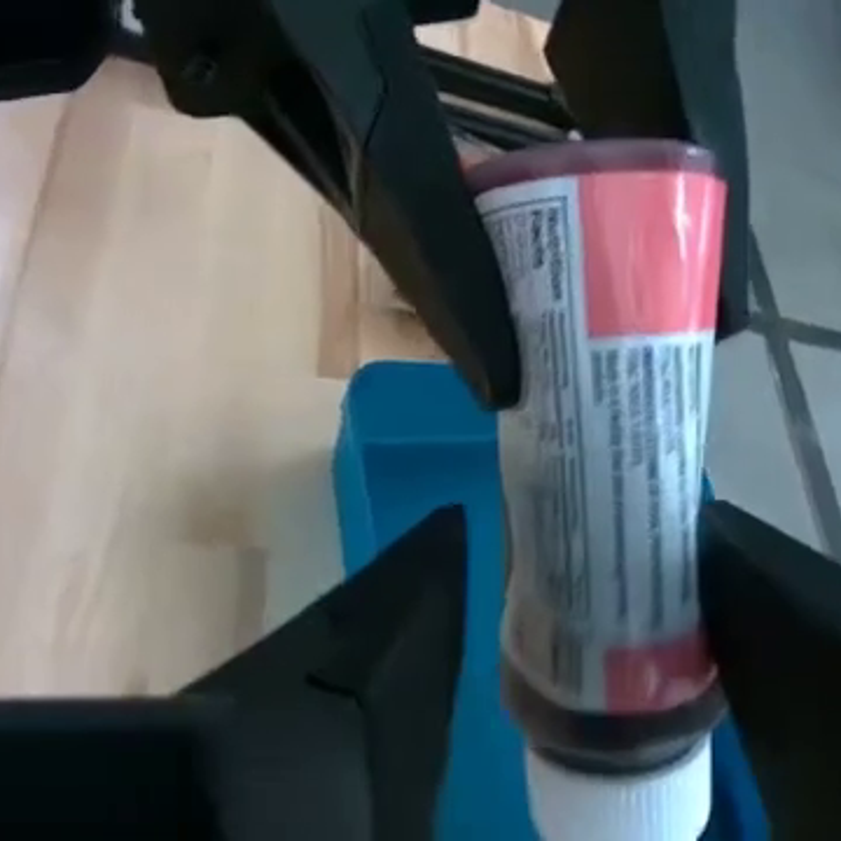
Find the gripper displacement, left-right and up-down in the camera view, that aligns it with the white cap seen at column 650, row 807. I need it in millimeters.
7 to the right and 30 down
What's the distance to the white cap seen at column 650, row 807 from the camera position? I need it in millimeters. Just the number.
102
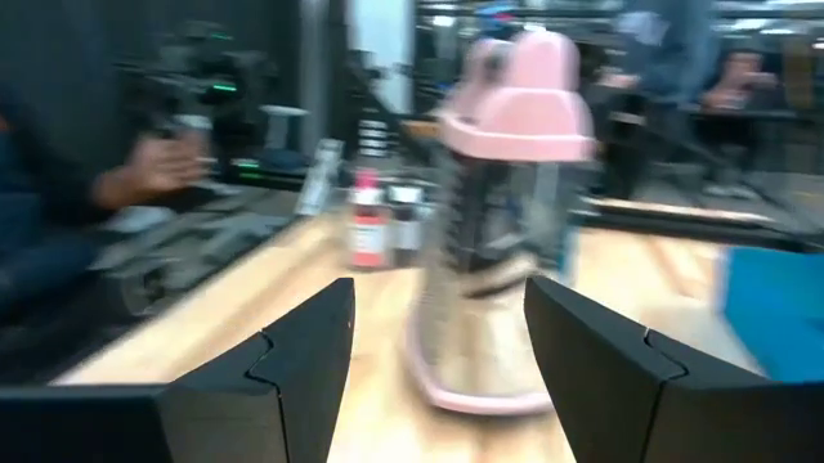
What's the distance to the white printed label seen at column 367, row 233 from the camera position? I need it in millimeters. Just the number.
489
